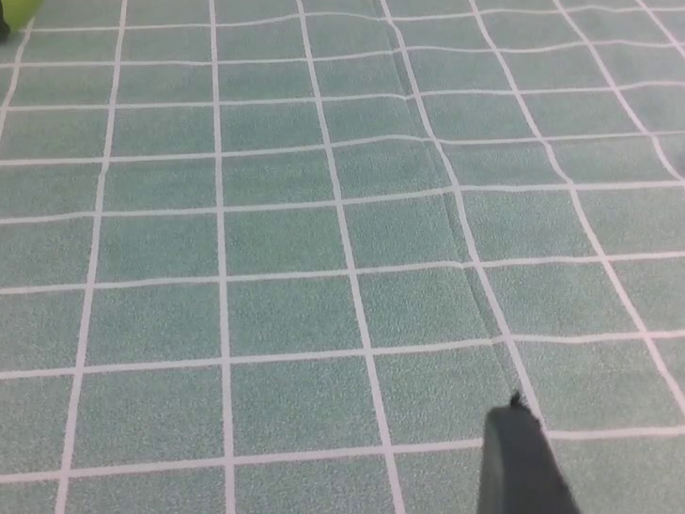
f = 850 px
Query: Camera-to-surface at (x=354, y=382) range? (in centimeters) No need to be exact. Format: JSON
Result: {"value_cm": 28}
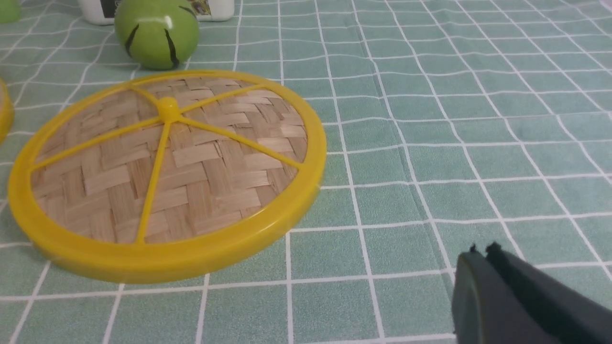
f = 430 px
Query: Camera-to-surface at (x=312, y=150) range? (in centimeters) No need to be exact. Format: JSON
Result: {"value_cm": 32}
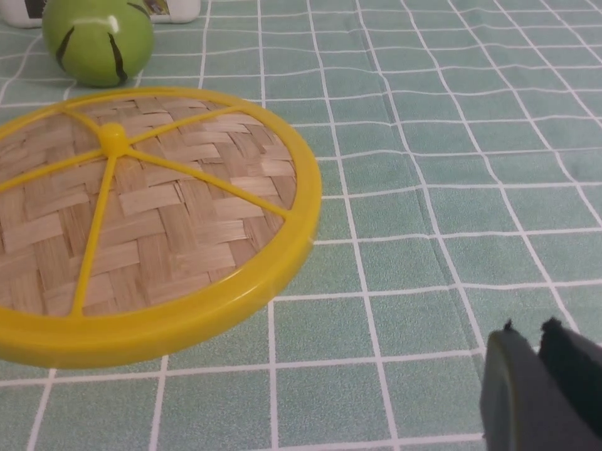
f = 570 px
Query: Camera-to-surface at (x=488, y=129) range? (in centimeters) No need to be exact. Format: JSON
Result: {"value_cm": 40}
